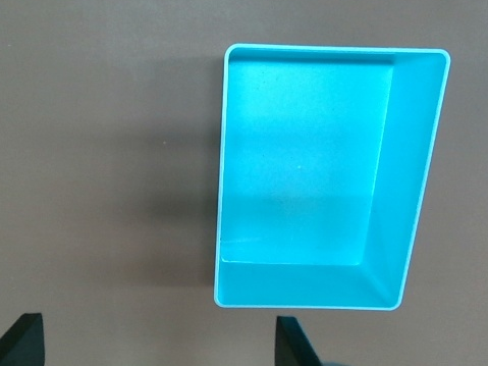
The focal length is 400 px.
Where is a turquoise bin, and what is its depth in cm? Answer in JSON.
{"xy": [328, 128], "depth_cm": 53.9}
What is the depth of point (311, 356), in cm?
11.8
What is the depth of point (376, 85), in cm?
52.0
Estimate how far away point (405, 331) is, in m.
0.633
